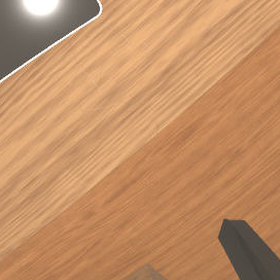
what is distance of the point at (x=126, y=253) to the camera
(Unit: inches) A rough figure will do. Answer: Close to 65 in.
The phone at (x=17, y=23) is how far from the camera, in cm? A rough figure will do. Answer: About 30 cm from the camera.
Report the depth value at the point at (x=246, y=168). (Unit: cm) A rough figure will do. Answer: Its depth is about 160 cm.
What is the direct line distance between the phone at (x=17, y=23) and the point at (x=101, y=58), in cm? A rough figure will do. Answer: Around 9 cm, point to point.
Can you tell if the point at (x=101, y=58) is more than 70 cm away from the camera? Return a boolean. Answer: False
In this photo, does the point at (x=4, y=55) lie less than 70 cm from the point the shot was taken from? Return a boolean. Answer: True
